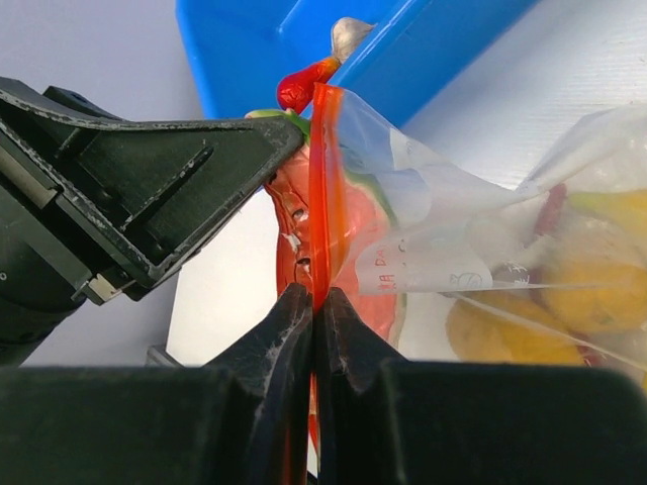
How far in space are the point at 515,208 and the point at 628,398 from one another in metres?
0.303

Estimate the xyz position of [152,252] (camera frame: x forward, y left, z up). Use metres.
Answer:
(0.172, 0.068, -0.004)

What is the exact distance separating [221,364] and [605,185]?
30.2 cm

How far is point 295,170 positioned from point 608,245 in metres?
0.223

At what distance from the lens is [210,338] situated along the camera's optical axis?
0.614 metres

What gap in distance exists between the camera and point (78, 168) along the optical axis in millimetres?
170

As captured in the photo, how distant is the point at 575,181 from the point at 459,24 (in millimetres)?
138

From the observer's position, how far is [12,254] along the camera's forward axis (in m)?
0.174

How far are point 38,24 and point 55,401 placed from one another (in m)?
0.672

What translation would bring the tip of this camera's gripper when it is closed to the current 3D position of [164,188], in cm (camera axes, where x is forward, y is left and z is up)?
(2.3, 6.0, 3.9)

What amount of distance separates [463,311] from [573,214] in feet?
0.330

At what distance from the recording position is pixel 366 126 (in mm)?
191

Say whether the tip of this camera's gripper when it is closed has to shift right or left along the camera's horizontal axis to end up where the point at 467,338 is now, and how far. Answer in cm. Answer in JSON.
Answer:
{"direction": "right", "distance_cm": 10.4}

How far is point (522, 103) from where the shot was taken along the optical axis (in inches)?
13.26

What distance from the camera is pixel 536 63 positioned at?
33.2 centimetres

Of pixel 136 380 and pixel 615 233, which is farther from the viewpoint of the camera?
pixel 615 233

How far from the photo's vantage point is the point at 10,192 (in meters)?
0.160

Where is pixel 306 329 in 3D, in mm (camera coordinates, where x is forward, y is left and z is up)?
(108, 4, -22)

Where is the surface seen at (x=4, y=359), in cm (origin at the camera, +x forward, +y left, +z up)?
(19.6, 14.5, -5.3)

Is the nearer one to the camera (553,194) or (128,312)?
(553,194)

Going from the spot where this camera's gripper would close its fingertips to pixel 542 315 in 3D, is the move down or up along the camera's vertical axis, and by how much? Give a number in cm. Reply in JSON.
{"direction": "down", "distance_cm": 3.2}

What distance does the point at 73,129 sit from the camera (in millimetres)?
167

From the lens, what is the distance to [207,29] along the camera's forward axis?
1.616 ft

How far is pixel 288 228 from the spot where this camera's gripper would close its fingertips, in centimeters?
4.2

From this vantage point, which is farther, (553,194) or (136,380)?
(553,194)

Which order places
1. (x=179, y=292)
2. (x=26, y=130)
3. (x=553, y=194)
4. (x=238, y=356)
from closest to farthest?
(x=238, y=356)
(x=26, y=130)
(x=553, y=194)
(x=179, y=292)

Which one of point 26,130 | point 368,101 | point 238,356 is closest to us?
point 238,356
